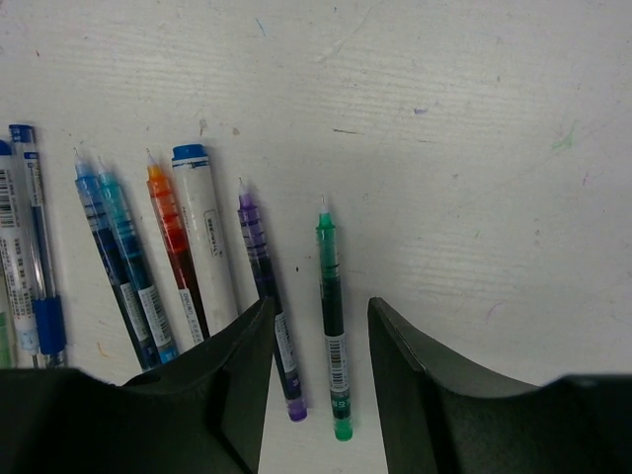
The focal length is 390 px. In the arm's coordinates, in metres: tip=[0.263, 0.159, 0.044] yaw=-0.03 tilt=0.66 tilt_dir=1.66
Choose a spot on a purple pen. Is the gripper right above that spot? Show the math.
Purple pen: pixel (253, 234)
Where the gripper would land: (326, 269)
Offset right in the image: about -0.032 m
Offset up in the image: about 0.016 m
Image right, in the arm's axes = (cos(yaw), sin(yaw)) = (cos(-0.03), sin(-0.03)) = (1.000, -0.030)
Image up, in the arm's axes = (-sin(yaw), cos(yaw)) = (0.030, 1.000)
Move = offset right * image right + offset up * image up = -0.032 * (1.000, -0.030) + 0.016 * (0.030, 1.000) = (-0.032, 0.017) m
New position = tip + move = (0.263, 0.159) + (-0.032, 0.017) = (0.231, 0.176) m
Length of the move = sqrt((-0.032)^2 + 0.017^2) = 0.036 m
Lined up (within 0.02 m)? 0.036 >= 0.02, so no
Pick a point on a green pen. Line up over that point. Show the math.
Green pen: pixel (326, 231)
Where the gripper would land: (326, 269)
Offset right in the image: about -0.001 m
Offset up in the image: about 0.018 m
Image right, in the arm's axes = (cos(yaw), sin(yaw)) = (cos(-0.03), sin(-0.03)) = (1.000, -0.030)
Image up, in the arm's axes = (-sin(yaw), cos(yaw)) = (0.030, 1.000)
Move = offset right * image right + offset up * image up = -0.001 * (1.000, -0.030) + 0.018 * (0.030, 1.000) = (0.000, 0.018) m
New position = tip + move = (0.263, 0.159) + (0.000, 0.018) = (0.263, 0.177) m
Length of the move = sqrt(0.000^2 + 0.018^2) = 0.018 m
Lined up before the move (within 0.02 m)? 0.018 < 0.02, so yes
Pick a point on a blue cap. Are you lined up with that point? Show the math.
Blue cap: pixel (185, 152)
Where the gripper would land: (326, 269)
Offset right in the image: about -0.059 m
Offset up in the image: about 0.052 m
Image right, in the arm's axes = (cos(yaw), sin(yaw)) = (cos(-0.03), sin(-0.03)) = (1.000, -0.030)
Image up, in the arm's axes = (-sin(yaw), cos(yaw)) = (0.030, 1.000)
Move = offset right * image right + offset up * image up = -0.059 * (1.000, -0.030) + 0.052 * (0.030, 1.000) = (-0.057, 0.054) m
New position = tip + move = (0.263, 0.159) + (-0.057, 0.054) = (0.206, 0.213) m
Length of the move = sqrt((-0.057)^2 + 0.054^2) = 0.079 m
Lined up (within 0.02 m)? 0.079 >= 0.02, so no
